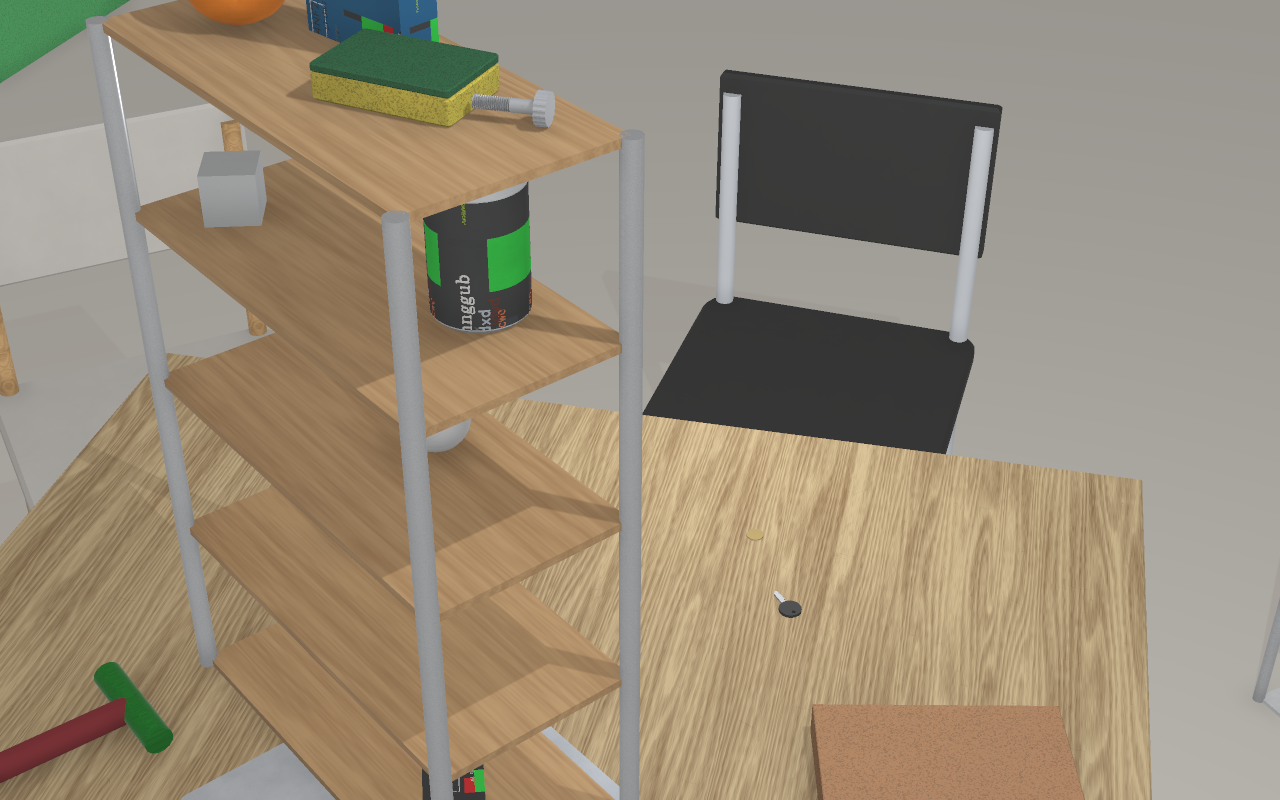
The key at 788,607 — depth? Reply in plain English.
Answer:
Maybe 172 centimeters.
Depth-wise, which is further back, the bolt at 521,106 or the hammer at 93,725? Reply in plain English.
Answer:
It's the hammer.
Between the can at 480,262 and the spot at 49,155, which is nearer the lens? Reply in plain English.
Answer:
The can at 480,262 is in front.
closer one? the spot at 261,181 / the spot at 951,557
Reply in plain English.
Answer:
The spot at 261,181 is closer.
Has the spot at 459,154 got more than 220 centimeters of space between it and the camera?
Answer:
no
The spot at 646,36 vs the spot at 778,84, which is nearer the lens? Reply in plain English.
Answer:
The spot at 778,84 is the nearer one.
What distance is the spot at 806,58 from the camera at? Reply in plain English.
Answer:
About 484 centimeters.
